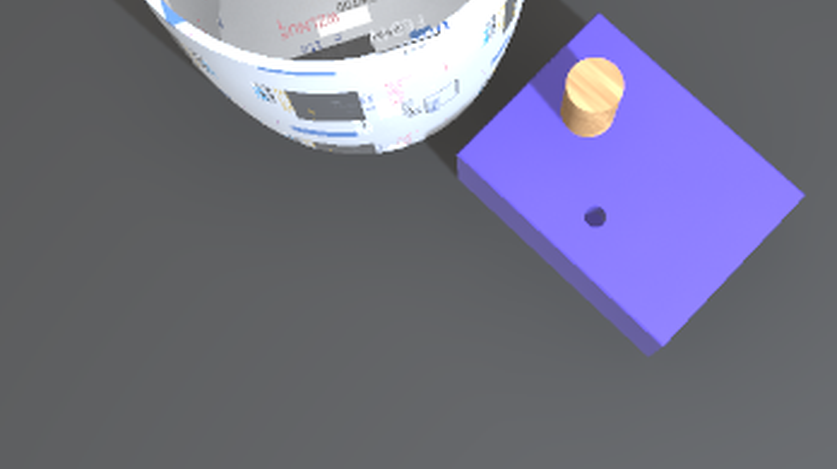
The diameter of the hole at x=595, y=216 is 6 millimeters.
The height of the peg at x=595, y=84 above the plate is 22 millimeters.
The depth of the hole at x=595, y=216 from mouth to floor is 8 millimeters.
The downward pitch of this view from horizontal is 78°.
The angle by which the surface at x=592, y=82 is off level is 0°.
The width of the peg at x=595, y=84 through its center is 14 millimeters.
